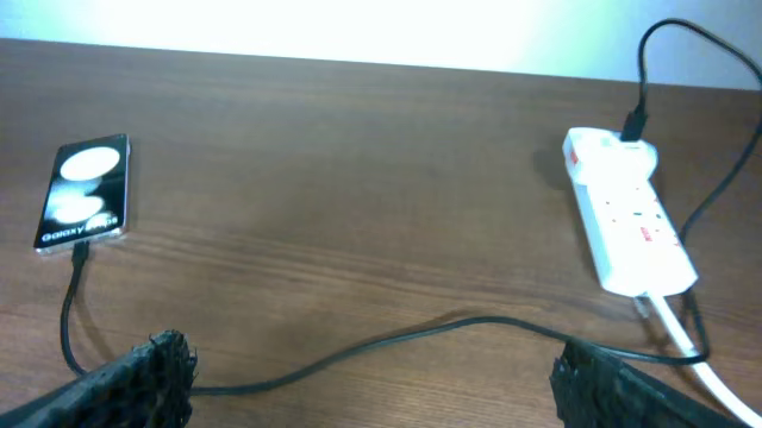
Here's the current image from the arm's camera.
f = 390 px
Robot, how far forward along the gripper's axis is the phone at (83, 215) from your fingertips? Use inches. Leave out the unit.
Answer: 9.6
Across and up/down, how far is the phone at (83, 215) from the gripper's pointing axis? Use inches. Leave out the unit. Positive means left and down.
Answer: (+10.7, +3.0)
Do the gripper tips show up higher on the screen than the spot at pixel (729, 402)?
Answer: yes
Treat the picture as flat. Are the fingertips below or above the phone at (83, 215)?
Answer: below
